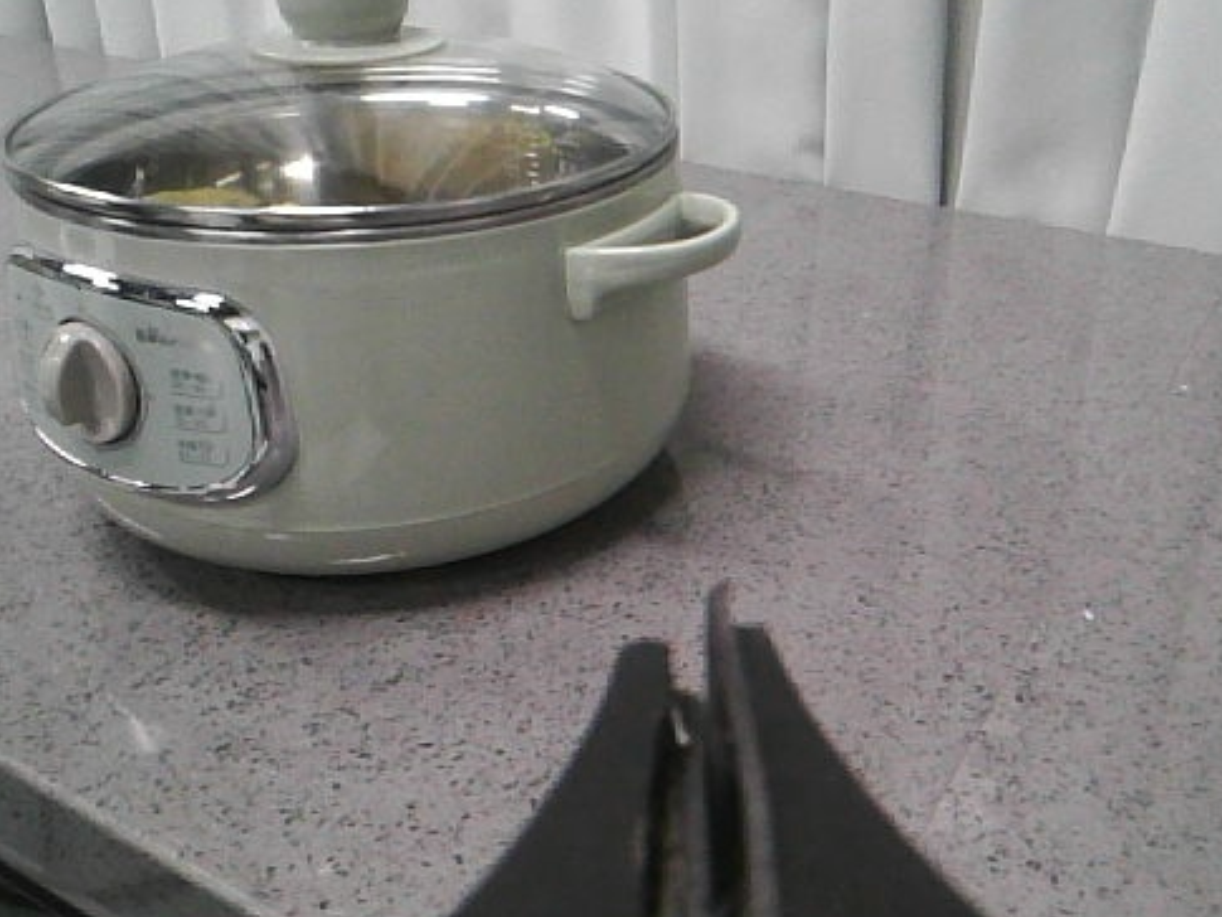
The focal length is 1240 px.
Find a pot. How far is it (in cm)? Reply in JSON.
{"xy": [348, 293], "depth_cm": 36.7}
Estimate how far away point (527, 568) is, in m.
0.45
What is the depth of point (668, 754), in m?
0.09
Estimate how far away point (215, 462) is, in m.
0.38
